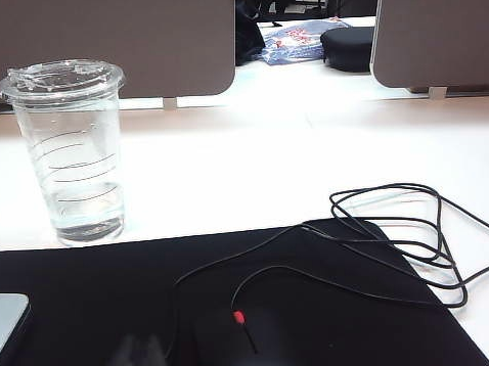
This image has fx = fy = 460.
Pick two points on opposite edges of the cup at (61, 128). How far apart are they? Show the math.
True span: about 15.5 cm
Edge pixels: (61, 61), (61, 241)
Span in pixels = 241 - 61 = 180 px
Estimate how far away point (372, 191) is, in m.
0.47
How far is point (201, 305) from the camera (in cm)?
32.7
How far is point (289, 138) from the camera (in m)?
0.60
